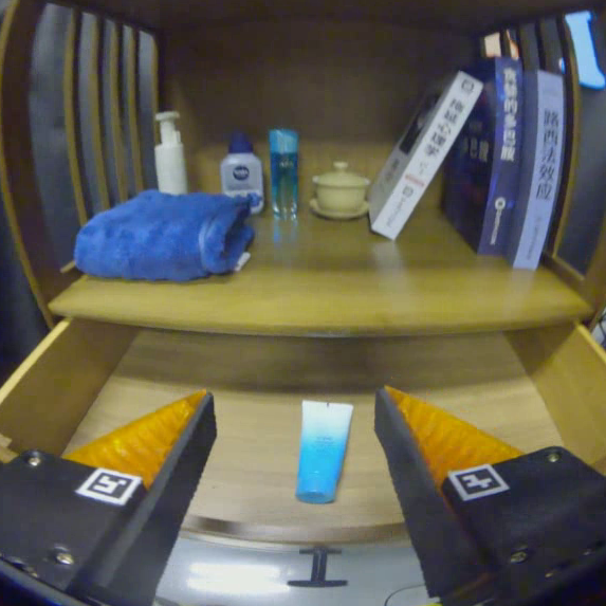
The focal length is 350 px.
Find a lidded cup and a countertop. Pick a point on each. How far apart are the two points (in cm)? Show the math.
Lidded cup: pixel (341, 188), depth: about 44.9 cm
Countertop: pixel (334, 288), depth: about 30.8 cm
Difference across the image: about 14.3 cm
Depth difference = 44.9 - 30.8 = 14.1 cm
Total distance = sqrt(difference across the image^2 + depth difference^2) = sqrt(14.3^2 + 14.1^2) = 20.1 cm
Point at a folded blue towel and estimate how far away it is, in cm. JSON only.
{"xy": [164, 236], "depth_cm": 29.5}
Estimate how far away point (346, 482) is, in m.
0.232
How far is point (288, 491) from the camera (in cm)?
22.5
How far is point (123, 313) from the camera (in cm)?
27.0
